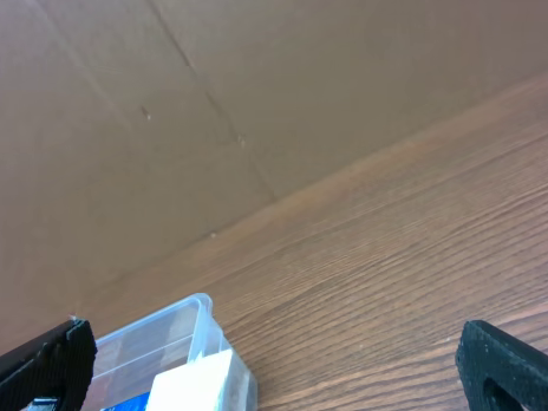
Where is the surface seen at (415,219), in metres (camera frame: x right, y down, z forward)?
(0.155, 0.015, 0.421)

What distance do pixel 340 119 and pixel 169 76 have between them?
263 millimetres

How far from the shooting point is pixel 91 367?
0.318 ft

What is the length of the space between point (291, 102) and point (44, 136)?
15.62 inches

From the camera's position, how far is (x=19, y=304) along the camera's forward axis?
2.554ft

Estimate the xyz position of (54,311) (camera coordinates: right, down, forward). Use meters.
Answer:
(-0.452, 0.218, 0.784)

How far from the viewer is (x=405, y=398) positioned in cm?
26.4

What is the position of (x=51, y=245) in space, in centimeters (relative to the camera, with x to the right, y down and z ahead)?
(-41.3, 7.3, 70.5)

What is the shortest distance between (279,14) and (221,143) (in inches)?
8.06

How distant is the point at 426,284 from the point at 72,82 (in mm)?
551

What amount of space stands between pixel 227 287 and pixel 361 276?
0.644 feet

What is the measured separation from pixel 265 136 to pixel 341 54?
16.3 cm

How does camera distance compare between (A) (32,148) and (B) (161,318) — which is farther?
(A) (32,148)

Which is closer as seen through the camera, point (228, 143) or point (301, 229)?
point (301, 229)

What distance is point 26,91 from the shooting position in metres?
0.569

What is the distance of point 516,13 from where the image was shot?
50.9 cm

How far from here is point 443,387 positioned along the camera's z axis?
256 mm

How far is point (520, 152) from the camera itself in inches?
16.43

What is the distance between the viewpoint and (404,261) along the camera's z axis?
376 mm

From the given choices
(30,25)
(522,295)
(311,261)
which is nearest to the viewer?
(522,295)

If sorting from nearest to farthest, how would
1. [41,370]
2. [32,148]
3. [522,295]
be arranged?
[41,370] → [522,295] → [32,148]

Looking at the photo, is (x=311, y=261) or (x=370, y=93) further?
(x=370, y=93)

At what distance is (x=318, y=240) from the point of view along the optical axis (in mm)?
487
